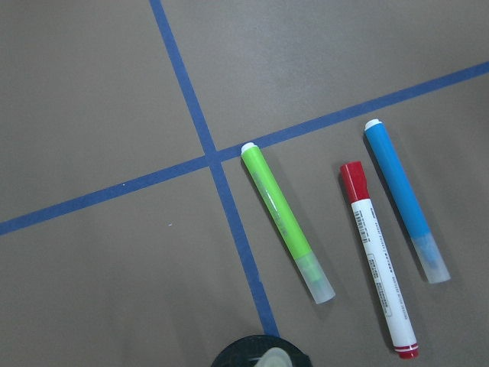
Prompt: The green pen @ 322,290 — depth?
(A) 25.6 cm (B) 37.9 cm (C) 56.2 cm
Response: A

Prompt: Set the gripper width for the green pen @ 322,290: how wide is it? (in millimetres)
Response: 14 mm.

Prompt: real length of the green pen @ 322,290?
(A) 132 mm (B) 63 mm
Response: A

